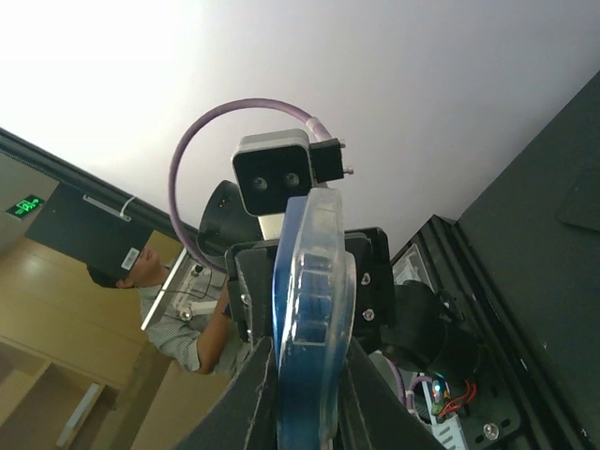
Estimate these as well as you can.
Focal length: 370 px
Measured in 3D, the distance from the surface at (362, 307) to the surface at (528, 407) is 27.1 cm.
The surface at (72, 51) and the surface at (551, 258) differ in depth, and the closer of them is the surface at (551, 258).
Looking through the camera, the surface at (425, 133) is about 62.0 cm away.
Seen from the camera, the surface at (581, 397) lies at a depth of 32.2 cm.
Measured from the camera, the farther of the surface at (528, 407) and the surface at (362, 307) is the surface at (528, 407).
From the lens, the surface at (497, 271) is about 48.6 cm away.
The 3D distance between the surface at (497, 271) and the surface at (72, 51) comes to 72.2 cm.
